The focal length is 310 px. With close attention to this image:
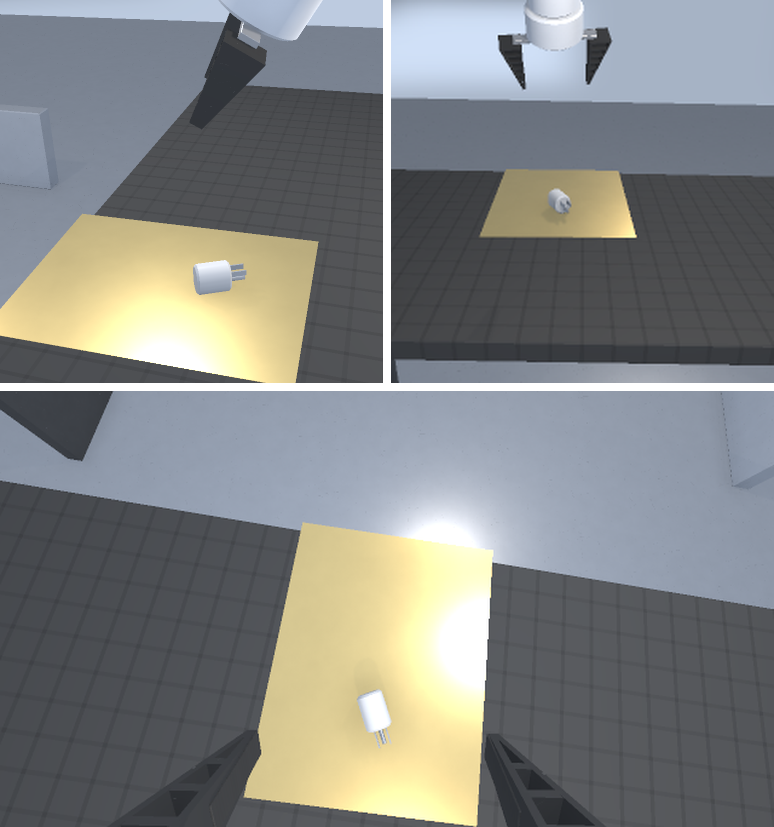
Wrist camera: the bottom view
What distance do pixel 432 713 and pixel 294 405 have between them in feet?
4.543

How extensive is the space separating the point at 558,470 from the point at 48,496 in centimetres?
149.4

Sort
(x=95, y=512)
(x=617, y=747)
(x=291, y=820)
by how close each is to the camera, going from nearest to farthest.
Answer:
(x=291, y=820), (x=617, y=747), (x=95, y=512)

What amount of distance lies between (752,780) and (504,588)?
0.362 metres

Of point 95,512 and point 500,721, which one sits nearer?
point 500,721

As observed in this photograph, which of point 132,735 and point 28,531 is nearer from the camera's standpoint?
point 132,735

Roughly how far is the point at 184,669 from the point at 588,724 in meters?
0.479

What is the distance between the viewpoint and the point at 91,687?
0.344 meters

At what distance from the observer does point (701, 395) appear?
1.396m

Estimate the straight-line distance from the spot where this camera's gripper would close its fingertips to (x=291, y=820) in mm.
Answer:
268

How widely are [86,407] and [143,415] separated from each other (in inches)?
6.65

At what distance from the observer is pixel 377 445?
4.078ft

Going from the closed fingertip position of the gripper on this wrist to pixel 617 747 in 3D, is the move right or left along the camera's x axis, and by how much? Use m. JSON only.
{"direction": "right", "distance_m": 0.280}

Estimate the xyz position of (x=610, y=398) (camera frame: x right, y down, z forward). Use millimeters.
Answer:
(997, -933, 1364)

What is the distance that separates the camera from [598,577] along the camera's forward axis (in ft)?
3.839

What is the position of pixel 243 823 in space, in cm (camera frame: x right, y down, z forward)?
(-15.1, 22.6, 32.3)

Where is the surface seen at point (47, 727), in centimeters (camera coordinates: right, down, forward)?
(-36.8, 12.8, 33.3)

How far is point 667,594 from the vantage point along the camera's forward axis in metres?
0.409

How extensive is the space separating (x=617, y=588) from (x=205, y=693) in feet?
1.744

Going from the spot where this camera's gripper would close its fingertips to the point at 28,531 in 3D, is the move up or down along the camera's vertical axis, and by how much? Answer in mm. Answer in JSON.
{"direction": "up", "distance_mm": 155}

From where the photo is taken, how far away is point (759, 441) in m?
1.222

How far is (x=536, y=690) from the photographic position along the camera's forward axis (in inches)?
14.61

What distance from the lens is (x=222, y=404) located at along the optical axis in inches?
49.02

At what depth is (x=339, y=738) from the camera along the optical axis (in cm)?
34.6

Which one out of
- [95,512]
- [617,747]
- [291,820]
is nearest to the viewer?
[291,820]

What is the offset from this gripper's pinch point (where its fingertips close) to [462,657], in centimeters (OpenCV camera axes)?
(9.9, 0.0, 23.7)

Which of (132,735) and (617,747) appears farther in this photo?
(617,747)
